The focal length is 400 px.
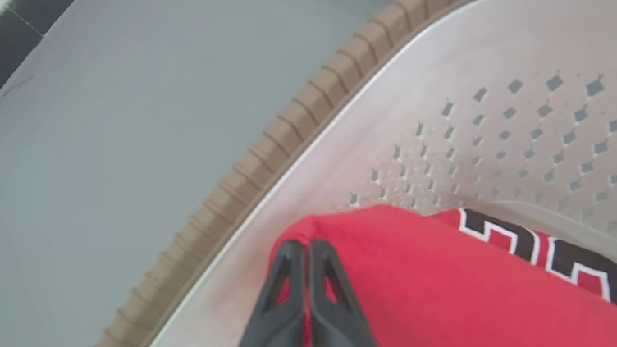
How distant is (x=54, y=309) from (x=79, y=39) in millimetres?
293

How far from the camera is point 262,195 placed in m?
0.116

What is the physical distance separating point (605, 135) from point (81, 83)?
0.449 metres

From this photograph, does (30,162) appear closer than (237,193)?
No

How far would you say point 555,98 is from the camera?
145 mm

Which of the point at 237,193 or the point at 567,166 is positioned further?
the point at 567,166

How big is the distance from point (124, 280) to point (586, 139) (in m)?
0.318

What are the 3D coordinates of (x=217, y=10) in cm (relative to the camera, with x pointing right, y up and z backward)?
(-8.7, 15.5, -40.0)

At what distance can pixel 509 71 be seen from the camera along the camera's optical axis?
141 mm

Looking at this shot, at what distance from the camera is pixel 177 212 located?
0.322 m

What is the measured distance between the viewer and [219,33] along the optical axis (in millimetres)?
387

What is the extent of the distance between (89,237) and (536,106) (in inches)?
13.58

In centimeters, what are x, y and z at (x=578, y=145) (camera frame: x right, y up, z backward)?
(10.7, 1.1, -15.7)

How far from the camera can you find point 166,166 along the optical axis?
13.55 inches

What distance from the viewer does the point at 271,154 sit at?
112mm

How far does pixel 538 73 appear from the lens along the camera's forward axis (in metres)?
0.139

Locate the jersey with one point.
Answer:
[487,337]

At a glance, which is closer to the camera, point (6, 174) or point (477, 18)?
point (477, 18)
